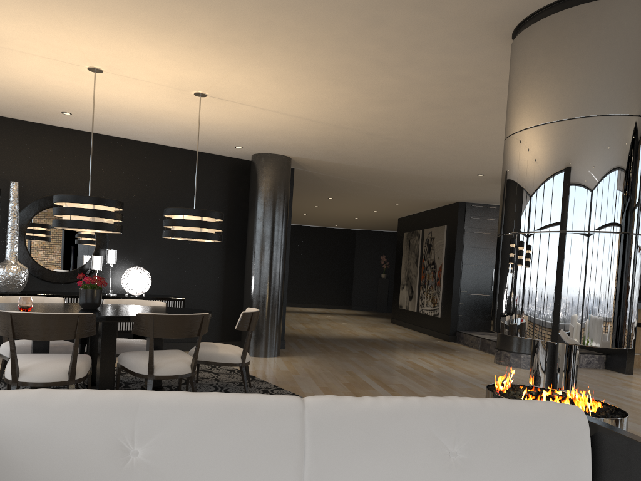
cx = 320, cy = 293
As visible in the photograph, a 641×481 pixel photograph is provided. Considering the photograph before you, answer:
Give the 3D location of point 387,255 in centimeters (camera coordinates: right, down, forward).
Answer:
(227, -129, 1868)

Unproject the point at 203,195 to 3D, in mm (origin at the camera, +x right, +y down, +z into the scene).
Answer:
(-1609, -1348, 7577)

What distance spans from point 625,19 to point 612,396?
15.3 feet

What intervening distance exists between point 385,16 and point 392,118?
214 centimetres

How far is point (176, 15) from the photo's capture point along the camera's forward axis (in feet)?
11.4

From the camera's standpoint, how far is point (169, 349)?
7.45 metres

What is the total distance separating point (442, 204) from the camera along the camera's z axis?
1128 cm

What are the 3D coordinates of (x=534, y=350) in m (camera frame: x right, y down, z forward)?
(1.25, 0.33, 3.24)

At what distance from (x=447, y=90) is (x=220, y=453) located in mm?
3845

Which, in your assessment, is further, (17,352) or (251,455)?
(17,352)

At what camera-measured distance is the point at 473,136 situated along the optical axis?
19.3 ft

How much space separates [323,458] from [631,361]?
7.78 m

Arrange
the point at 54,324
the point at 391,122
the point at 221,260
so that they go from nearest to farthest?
the point at 54,324 < the point at 391,122 < the point at 221,260

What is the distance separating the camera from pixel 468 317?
426 inches

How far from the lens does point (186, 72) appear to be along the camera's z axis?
448cm

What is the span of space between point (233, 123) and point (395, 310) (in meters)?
8.98

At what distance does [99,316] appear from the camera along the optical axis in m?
4.10

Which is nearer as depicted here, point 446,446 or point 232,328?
point 446,446

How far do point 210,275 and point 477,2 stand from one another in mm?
5407

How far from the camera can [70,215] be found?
4.31 meters

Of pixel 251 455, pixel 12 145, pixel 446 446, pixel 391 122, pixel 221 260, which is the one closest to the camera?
pixel 251 455

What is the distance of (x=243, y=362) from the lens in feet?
16.6

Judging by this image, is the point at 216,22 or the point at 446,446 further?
the point at 216,22
